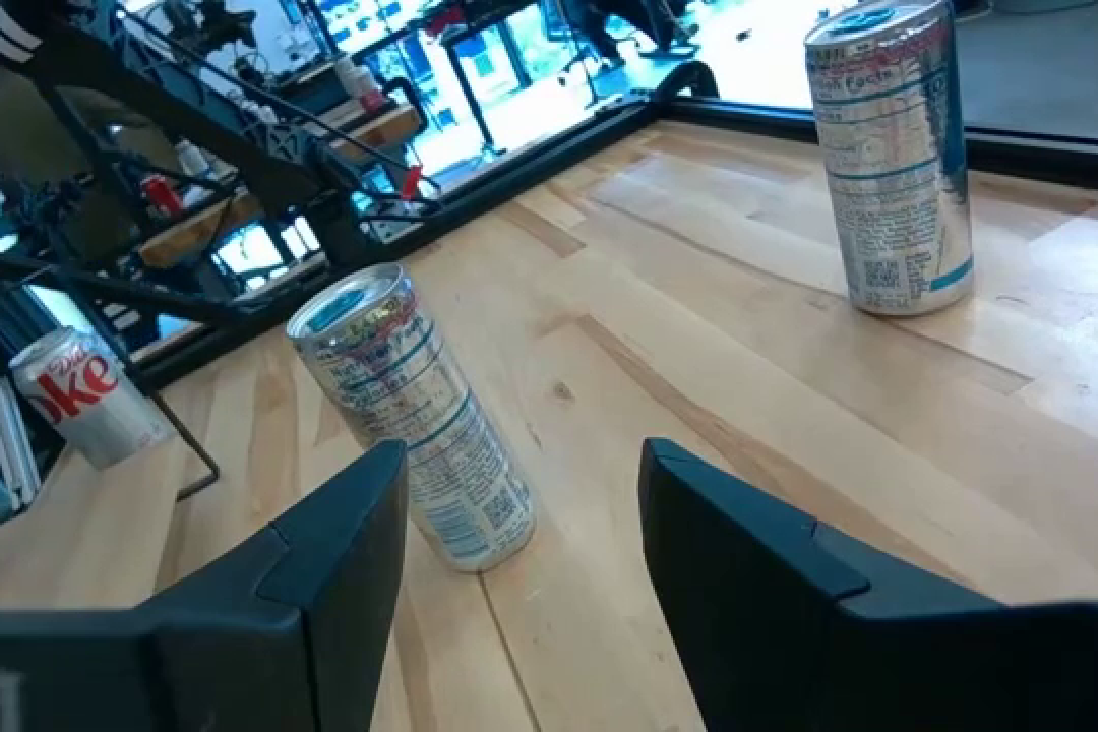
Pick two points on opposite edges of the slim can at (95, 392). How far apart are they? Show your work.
Physical size ≈ 6.1 cm
Endpoints: (54, 426), (120, 372)
Apparent size = √((120 − 54)² + (426 − 372)²) = 85 px
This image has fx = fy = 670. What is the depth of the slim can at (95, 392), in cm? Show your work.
Distance from the camera = focal length × physical size ÷ apparent size = 670 × 6.1 ÷ 85 = 48.1 cm
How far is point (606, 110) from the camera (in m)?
0.753
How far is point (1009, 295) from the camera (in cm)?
30.0
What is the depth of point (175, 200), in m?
1.796
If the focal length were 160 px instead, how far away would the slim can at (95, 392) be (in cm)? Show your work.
Distance from the camera = focal length × physical size ÷ apparent size = 160 × 6.1 ÷ 85 = 11.5 cm
